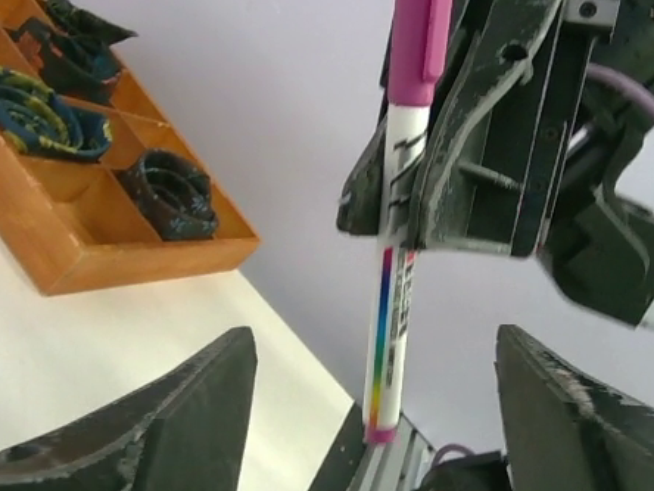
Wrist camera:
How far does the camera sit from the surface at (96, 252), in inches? 16.3
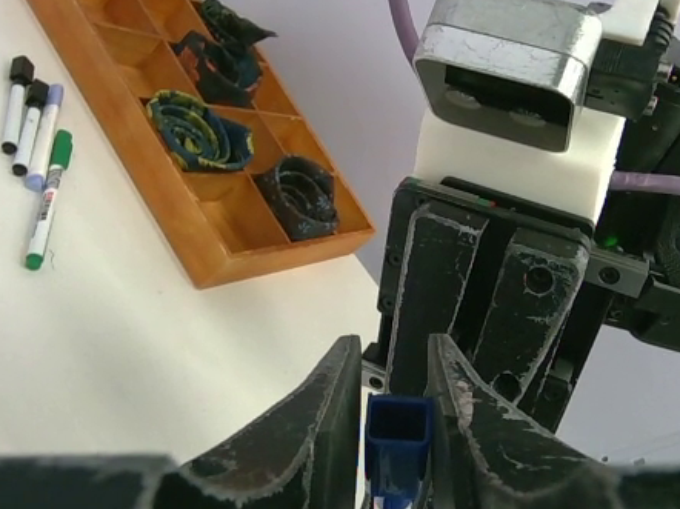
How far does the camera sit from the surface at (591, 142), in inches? 6.6
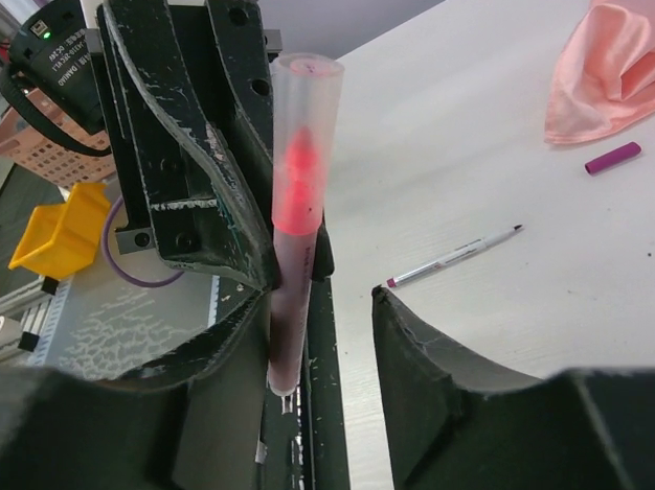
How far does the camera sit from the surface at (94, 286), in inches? 26.7
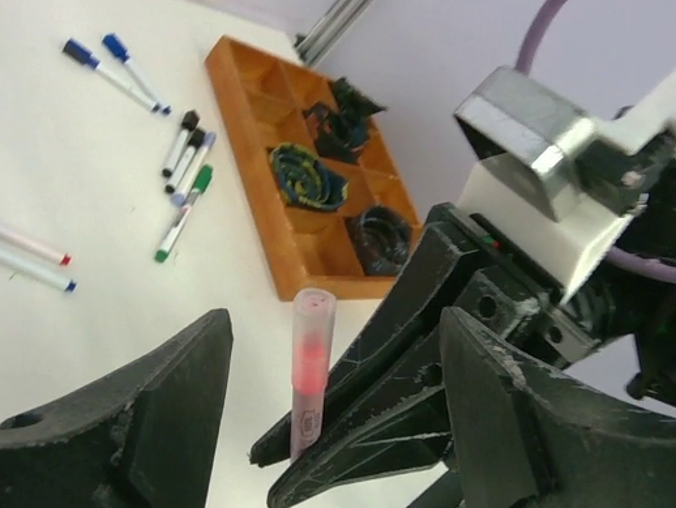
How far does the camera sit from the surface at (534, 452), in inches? 3.0
